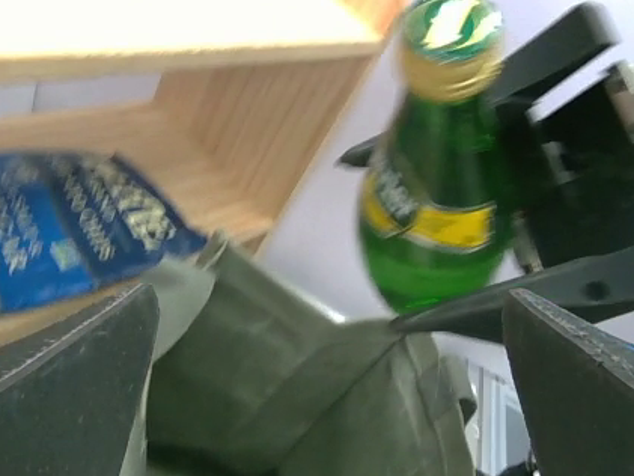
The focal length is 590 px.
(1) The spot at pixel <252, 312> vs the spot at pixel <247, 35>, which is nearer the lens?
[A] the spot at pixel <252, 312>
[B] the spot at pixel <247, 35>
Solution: [B]
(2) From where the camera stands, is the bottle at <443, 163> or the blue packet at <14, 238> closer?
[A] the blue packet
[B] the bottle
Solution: [B]
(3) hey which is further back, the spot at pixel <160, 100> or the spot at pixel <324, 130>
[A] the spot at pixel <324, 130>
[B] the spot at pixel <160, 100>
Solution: [B]
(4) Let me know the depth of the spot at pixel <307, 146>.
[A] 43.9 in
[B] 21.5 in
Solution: [B]
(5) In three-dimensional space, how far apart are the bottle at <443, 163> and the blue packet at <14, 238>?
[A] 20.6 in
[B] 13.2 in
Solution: [B]
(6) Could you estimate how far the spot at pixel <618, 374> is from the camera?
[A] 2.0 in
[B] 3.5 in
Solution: [B]
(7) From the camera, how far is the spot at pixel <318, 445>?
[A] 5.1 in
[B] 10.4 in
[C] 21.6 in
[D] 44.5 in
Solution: [C]
